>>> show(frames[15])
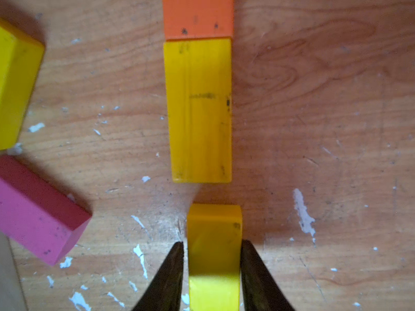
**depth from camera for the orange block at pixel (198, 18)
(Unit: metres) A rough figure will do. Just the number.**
0.07

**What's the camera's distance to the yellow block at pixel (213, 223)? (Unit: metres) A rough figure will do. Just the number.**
0.09

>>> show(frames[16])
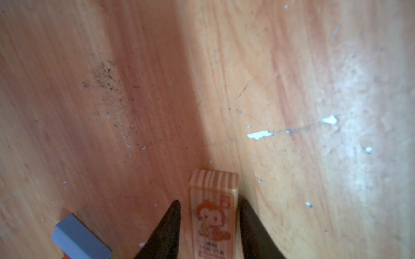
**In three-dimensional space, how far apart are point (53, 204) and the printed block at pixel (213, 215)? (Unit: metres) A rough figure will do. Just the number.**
0.19

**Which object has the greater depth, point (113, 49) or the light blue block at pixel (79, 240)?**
light blue block at pixel (79, 240)

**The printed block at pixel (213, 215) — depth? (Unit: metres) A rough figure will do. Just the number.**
0.08

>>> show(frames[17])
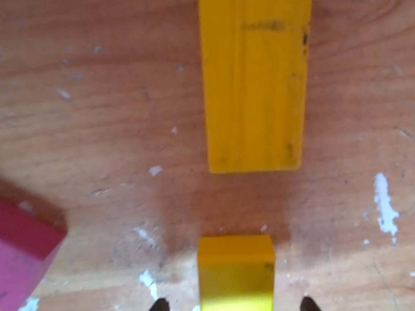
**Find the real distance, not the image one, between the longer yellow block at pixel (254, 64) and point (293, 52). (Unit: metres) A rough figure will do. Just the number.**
0.01

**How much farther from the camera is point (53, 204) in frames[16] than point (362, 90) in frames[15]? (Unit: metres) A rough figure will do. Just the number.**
0.08

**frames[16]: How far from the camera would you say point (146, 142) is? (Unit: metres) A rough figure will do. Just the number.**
0.10

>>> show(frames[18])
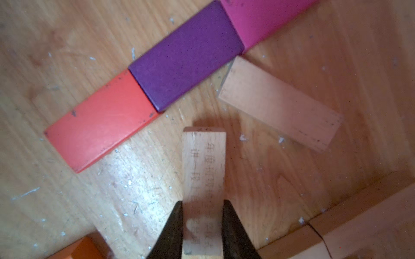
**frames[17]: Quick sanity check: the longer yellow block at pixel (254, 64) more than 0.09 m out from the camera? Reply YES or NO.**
NO.

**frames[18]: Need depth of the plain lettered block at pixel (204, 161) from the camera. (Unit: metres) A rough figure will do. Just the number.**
0.08

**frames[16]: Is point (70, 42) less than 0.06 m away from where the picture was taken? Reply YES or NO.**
NO.

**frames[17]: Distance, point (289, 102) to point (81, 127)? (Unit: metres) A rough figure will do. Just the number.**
0.07

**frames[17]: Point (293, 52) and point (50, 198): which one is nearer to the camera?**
point (293, 52)

